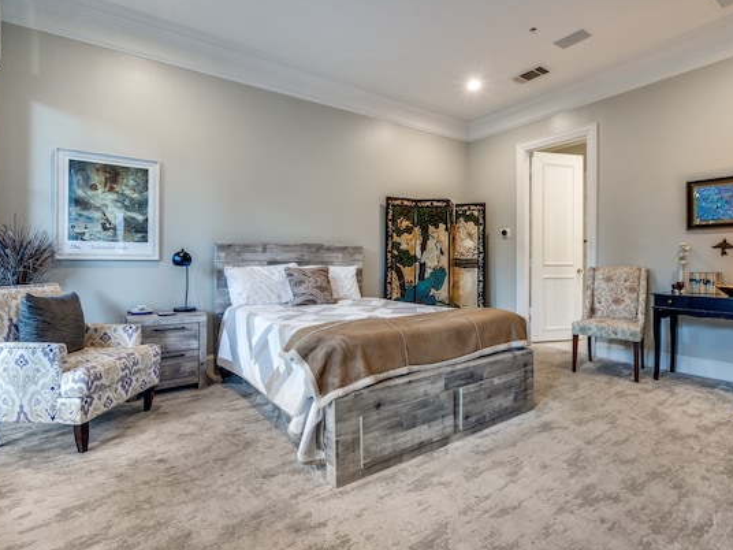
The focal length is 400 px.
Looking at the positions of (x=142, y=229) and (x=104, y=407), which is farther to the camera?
(x=142, y=229)

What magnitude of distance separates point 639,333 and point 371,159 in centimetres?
343

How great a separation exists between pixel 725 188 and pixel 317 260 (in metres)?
3.93

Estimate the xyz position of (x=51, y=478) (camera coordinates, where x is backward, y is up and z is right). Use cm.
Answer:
(-203, -101, -157)

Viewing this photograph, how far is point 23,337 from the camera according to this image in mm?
2442

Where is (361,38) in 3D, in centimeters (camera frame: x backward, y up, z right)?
(-370, 218, -4)

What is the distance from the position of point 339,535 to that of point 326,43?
154 inches

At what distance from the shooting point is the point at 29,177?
3.17m

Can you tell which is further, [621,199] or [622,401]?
[621,199]

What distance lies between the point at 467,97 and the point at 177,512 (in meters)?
5.04

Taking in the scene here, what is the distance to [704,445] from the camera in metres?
2.31

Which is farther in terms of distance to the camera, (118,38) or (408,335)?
(118,38)

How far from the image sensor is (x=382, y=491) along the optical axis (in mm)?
1900

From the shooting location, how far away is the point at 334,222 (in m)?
4.73

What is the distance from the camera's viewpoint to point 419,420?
2240 mm

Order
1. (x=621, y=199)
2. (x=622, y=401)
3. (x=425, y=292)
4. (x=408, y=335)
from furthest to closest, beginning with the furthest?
(x=425, y=292), (x=621, y=199), (x=622, y=401), (x=408, y=335)

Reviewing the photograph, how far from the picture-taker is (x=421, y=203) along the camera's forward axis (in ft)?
17.3

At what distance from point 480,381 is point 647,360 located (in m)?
2.65

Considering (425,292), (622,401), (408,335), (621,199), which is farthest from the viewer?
(425,292)

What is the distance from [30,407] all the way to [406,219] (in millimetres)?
4031

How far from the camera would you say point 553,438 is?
2.43 meters

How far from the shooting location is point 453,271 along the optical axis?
546cm

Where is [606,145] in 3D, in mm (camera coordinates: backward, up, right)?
(-4366, 1432, 2662)
